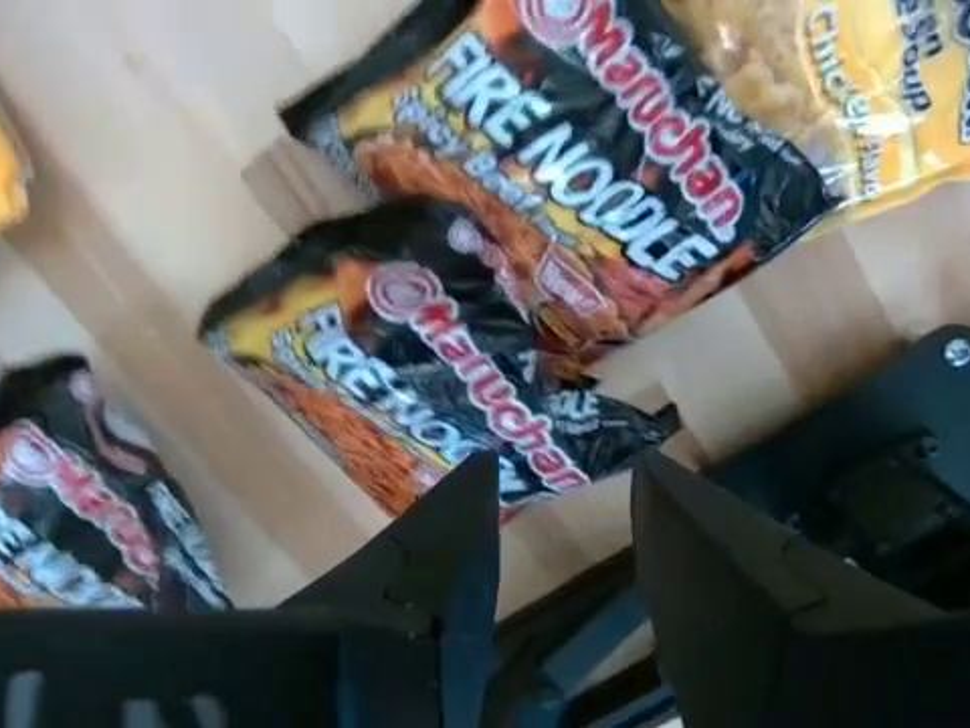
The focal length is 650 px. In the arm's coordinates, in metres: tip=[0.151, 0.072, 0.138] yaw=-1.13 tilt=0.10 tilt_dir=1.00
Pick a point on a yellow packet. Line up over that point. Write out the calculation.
Yellow packet: pixel (865, 77)
Where the gripper would land: (557, 334)
Error right in the picture ≈ 0.093 m
Error up in the picture ≈ 0.080 m
Picture right, in the arm's axes = (cos(yaw), sin(yaw)) = (cos(-1.13), sin(-1.13)) = (0.427, -0.904)
Picture up, in the arm's axes = (-sin(yaw), cos(yaw)) = (0.904, 0.427)
Move = error right · picture right + error up · picture up = 0.093 · (0.427, -0.904) + 0.080 · (0.904, 0.427) = (0.112, -0.050) m
Target = tip + move = (0.151, 0.072) + (0.112, -0.050) = (0.263, 0.022) m
Length of the move = √(0.112² + (-0.050)²) = 0.123 m
Lined up to begin with (within 0.02 m)? 0.123 ≥ 0.02, so no
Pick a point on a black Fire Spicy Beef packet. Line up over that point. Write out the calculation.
Black Fire Spicy Beef packet: pixel (374, 326)
Where the gripper would land: (557, 334)
Error right in the picture ≈ -0.056 m
Error up in the picture ≈ 0.006 m
Picture right, in the arm's axes = (cos(yaw), sin(yaw)) = (cos(-1.13), sin(-1.13)) = (0.427, -0.904)
Picture up, in the arm's axes = (-sin(yaw), cos(yaw)) = (0.904, 0.427)
Move = error right · picture right + error up · picture up = -0.056 · (0.427, -0.904) + 0.006 · (0.904, 0.427) = (-0.018, 0.053) m
Target = tip + move = (0.151, 0.072) + (-0.018, 0.053) = (0.133, 0.125) m
Length of the move = √((-0.018)² + 0.053²) = 0.056 m
Lined up to begin with (within 0.02 m)? 0.056 ≥ 0.02, so no
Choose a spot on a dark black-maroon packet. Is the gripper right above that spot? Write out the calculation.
Dark black-maroon packet: pixel (536, 110)
Where the gripper would land: (557, 334)
Error right in the picture ≈ -0.008 m
Error up in the picture ≈ 0.069 m
Picture right, in the arm's axes = (cos(yaw), sin(yaw)) = (cos(-1.13), sin(-1.13)) = (0.427, -0.904)
Picture up, in the arm's axes = (-sin(yaw), cos(yaw)) = (0.904, 0.427)
Move = error right · picture right + error up · picture up = -0.008 · (0.427, -0.904) + 0.069 · (0.904, 0.427) = (0.059, 0.037) m
Target = tip + move = (0.151, 0.072) + (0.059, 0.037) = (0.210, 0.109) m
Length of the move = √(0.059² + 0.037²) = 0.070 m
Lined up (within 0.02 m)? 0.070 ≥ 0.02, so no
